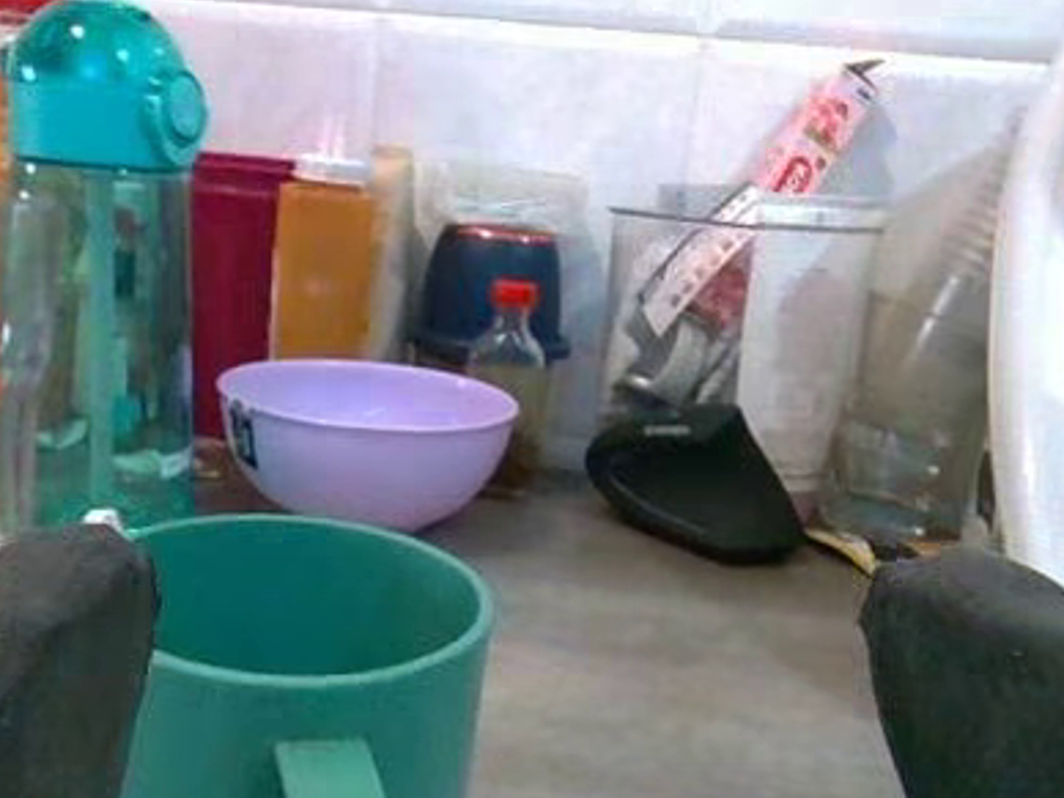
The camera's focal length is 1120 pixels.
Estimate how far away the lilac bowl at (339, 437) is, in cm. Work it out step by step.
Physical size ≈ 12.1 cm
Endpoints: (225, 418), (496, 463)
Size in pixels = sqrt((496 - 225)^2 + (463 - 418)^2) = 275 px
Depth = focal length * physical size / size in pixels = 1120 * 12.1 / 275 = 49.3 cm
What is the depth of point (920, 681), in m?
0.092
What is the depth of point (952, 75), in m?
0.587
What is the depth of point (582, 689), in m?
0.399
